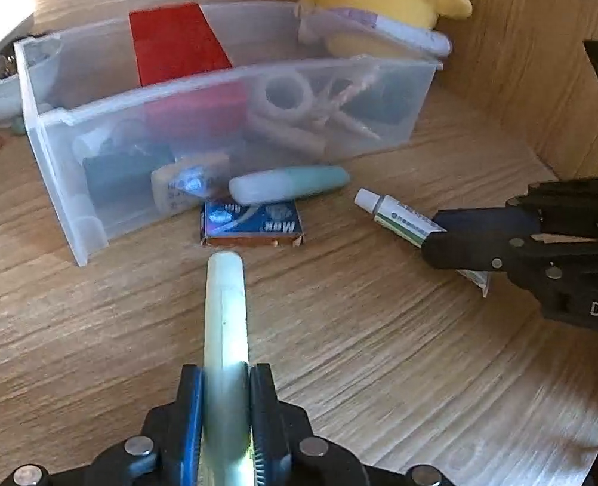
> The ointment tube at pixel column 390, row 212 or the pale green tube at pixel column 225, row 310, which one's closer?
the pale green tube
> For this image, determine the depth of the red box at pixel column 178, row 45.
20.3 centimetres
> Is the point at column 379, row 129 at a shallower depth than the point at column 89, row 108?
no
> Could you figure out which of the point at column 110, row 154 and the point at column 64, row 423 is farther away?
the point at column 110, row 154
> Who's farther from the camera here, the point at column 142, row 163 or the point at column 154, row 403?
the point at column 142, row 163
